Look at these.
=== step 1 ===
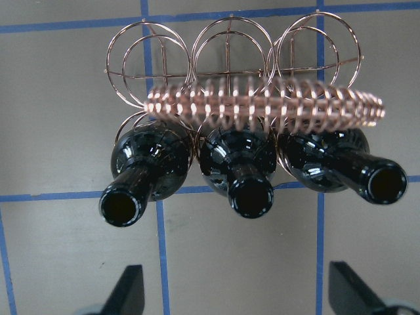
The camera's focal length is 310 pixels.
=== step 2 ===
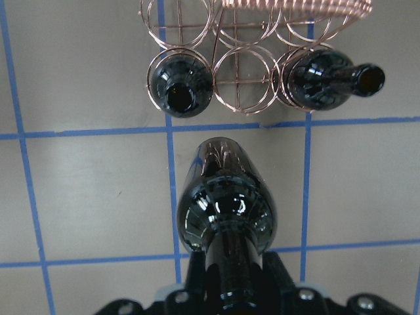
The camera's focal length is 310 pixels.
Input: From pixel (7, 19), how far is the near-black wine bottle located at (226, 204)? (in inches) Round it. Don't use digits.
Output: Nineteen inches
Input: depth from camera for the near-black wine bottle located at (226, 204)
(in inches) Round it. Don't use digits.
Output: Eight inches
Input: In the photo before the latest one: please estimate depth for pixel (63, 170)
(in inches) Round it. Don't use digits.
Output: Eighteen inches
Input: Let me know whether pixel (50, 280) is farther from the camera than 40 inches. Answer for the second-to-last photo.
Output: No
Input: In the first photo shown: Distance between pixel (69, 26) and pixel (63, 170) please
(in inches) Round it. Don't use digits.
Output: Eight inches
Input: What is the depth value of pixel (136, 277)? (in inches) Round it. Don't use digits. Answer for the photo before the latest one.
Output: Five inches
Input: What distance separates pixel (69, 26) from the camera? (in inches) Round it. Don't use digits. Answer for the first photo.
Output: Sixteen inches
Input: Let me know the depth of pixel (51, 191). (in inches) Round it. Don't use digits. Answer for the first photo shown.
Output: Eighteen inches
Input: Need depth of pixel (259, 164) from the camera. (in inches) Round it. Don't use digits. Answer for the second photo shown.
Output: Twenty-one inches
